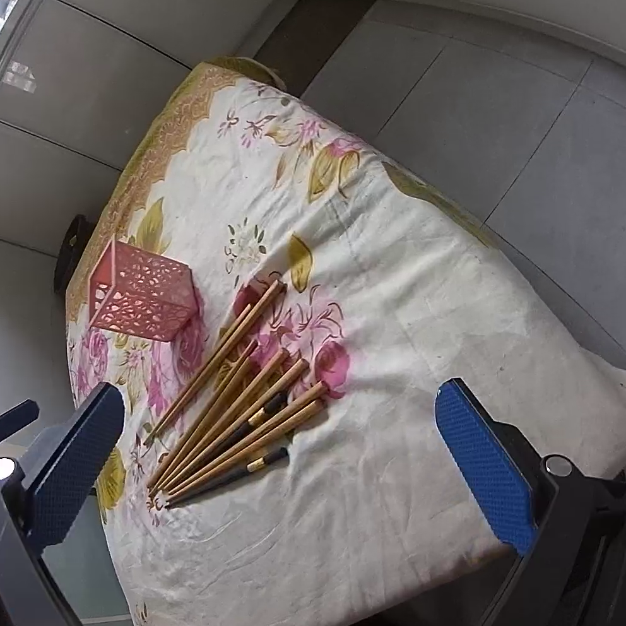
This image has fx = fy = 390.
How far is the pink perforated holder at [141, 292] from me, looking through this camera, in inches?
That's 14.5 in.

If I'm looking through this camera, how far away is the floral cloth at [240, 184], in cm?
41.8 cm, roughly.

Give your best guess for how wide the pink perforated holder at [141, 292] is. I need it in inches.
Best guess: 3.6 in.

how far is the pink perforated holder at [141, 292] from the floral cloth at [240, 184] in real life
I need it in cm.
I get 15.7 cm.

